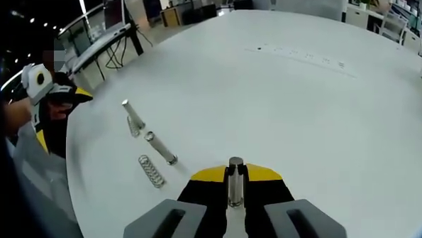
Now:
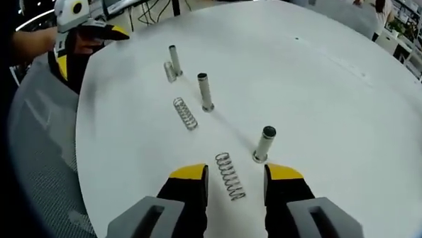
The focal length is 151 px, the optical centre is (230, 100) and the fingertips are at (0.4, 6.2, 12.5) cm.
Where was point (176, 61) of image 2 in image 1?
[135, 115]
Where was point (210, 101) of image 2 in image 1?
[170, 154]
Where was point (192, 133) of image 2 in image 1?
[161, 190]
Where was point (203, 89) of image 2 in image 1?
[157, 147]
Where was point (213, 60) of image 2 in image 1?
[179, 97]
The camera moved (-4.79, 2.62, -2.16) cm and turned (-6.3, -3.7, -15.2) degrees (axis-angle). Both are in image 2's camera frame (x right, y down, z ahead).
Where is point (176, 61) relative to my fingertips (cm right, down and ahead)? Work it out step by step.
Match in image 1: (135, 115)
Lens distortion: too large to triangulate
Estimated depth: about 23.9 cm
Right of the camera: about -9.2 cm
Down from the camera: about -6.6 cm
Offset = (right, down, depth) - fingertips = (-9.2, -6.6, 23.9) - (0.4, 6.2, 12.5) = (-9.6, -12.8, 11.4) cm
Between the fingers? no
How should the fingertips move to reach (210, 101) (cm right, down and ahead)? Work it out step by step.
Match in image 1: (170, 154)
Lens distortion: too large to triangulate
Estimated depth: about 19.5 cm
Right of the camera = (x - centre x) * depth / focal length = (210 - 230) * 19.5 / 151 = -2.6 cm
Down from the camera = (y - centre y) * depth / focal length = (101 - 100) * 19.5 / 151 = 0.1 cm
Offset = (right, down, depth) - fingertips = (-2.6, 0.1, 19.5) - (0.4, 6.2, 12.5) = (-3.0, -6.1, 7.0) cm
Between the fingers? no
